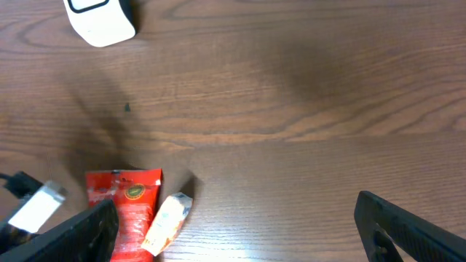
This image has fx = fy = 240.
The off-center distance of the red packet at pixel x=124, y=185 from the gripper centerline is 0.161 m left.
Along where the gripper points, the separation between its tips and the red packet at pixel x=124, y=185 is 0.212 m.
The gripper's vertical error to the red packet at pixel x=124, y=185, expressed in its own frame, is 0.150 m down.
